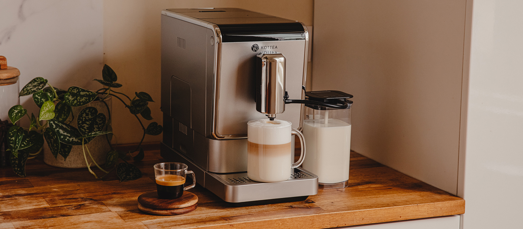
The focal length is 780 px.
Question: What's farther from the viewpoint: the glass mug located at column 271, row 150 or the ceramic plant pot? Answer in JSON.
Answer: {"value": "ceramic plant pot"}

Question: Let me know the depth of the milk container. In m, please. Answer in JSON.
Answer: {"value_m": 1.40}

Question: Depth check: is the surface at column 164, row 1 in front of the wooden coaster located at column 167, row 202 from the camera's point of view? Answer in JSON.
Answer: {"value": false}

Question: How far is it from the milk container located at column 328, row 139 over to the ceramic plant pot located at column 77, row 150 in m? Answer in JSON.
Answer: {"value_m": 0.49}

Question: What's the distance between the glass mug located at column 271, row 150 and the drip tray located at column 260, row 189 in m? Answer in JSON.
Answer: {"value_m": 0.07}

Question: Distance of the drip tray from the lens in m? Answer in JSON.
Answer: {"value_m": 1.28}

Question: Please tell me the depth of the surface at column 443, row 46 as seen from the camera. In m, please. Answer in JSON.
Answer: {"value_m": 1.37}

